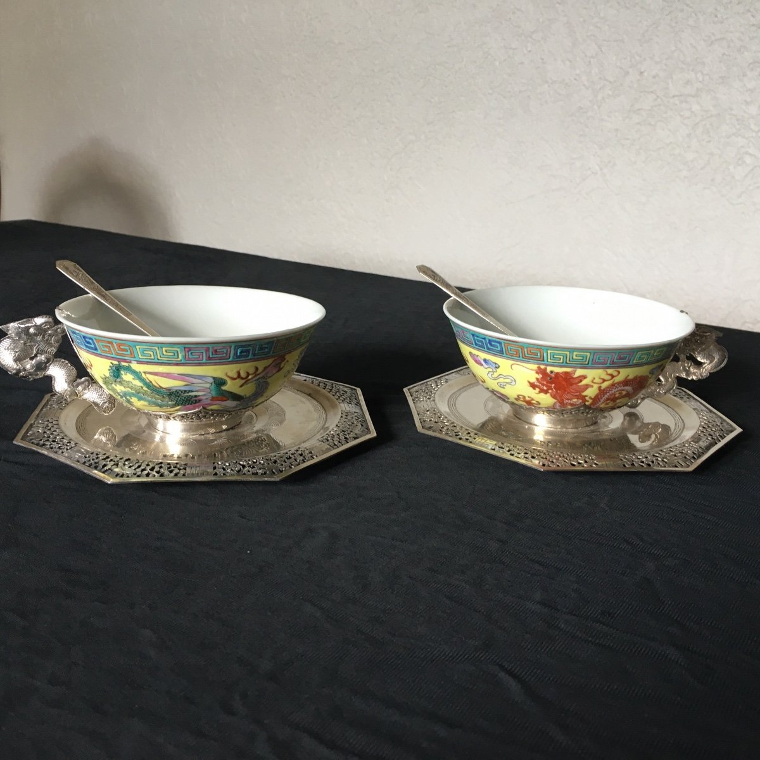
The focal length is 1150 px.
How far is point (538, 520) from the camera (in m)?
0.47
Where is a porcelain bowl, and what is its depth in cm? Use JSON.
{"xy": [192, 346], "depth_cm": 47.3}
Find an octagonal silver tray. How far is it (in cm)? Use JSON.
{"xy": [202, 456], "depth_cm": 49.6}
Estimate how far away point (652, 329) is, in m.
0.57
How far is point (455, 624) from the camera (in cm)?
40.5
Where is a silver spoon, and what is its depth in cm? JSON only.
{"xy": [101, 294], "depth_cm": 52.3}
